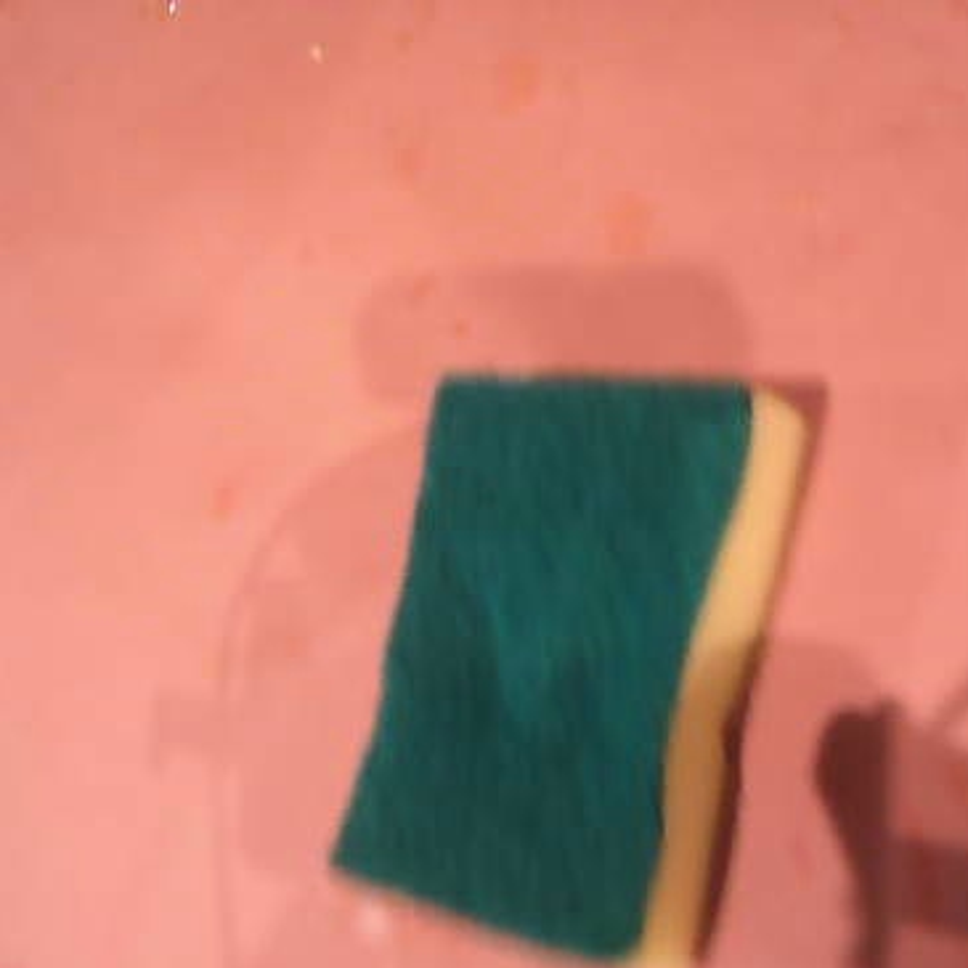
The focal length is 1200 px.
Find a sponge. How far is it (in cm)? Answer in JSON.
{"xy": [600, 518], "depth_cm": 21.9}
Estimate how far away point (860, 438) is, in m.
0.22
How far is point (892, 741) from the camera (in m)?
0.21
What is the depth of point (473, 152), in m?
0.29
